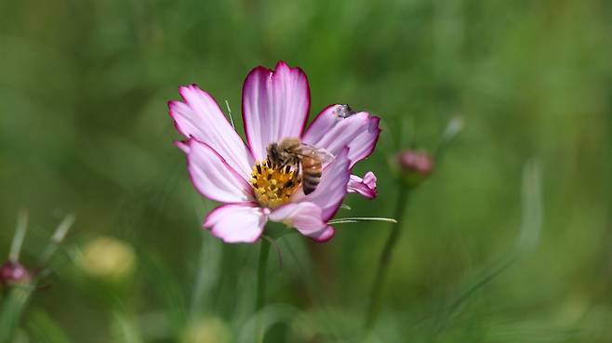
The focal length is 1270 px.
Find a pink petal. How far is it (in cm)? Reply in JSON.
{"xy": [274, 106], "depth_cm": 29.8}
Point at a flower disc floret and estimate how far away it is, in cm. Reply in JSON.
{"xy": [273, 183], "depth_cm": 29.3}
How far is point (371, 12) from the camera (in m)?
0.431
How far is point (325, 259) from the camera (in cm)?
42.3
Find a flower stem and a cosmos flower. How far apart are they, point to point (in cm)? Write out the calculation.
Flower stem: at (385, 260), depth: about 32.7 cm
Cosmos flower: at (252, 162), depth: about 30.5 cm
Offset in the image plane: about 4.2 cm
Depth offset = 32.7 - 30.5 = 2.2 cm
Total distance = sqrt(offset in the image plane^2 + depth offset^2) = sqrt(4.2^2 + 2.2^2) = 4.7 cm
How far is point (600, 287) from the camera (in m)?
0.413
